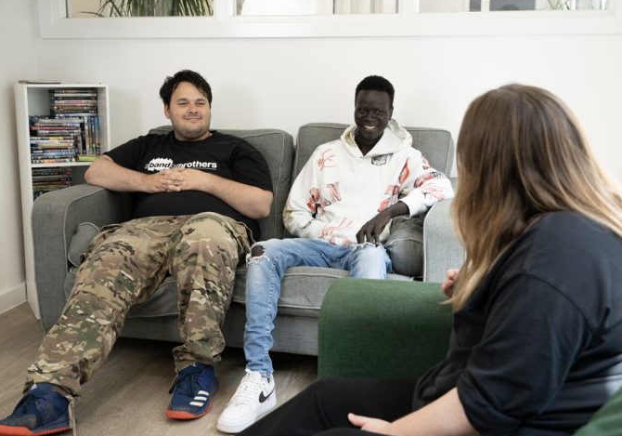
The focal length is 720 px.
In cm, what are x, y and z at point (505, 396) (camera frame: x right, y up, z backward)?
(28, -26, -104)

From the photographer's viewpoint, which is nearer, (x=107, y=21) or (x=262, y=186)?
(x=262, y=186)

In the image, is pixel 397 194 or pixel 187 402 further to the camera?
pixel 397 194

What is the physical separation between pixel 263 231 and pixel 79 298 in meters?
0.92

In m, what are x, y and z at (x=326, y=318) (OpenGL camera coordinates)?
(0.03, -0.22, -1.61)

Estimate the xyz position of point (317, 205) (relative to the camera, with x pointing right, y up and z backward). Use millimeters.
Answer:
(24, 48, -2859)

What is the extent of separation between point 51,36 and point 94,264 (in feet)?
5.37

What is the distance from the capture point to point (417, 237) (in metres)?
2.55

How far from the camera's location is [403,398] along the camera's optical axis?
1386 mm

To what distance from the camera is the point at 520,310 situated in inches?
40.1

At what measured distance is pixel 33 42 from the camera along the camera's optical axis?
141 inches

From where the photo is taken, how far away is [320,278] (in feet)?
8.02

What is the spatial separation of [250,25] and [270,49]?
5.7 inches

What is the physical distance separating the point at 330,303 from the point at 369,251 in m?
0.87

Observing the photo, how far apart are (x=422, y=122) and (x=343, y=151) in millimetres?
579

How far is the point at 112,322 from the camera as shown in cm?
232

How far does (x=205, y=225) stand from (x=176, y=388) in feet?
1.82

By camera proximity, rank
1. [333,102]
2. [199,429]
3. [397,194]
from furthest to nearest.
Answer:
[333,102]
[397,194]
[199,429]

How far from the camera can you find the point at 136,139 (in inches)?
122

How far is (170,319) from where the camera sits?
103 inches

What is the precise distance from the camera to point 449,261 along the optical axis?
2.38m

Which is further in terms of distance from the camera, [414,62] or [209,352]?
[414,62]

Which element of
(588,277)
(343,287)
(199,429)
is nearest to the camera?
(588,277)
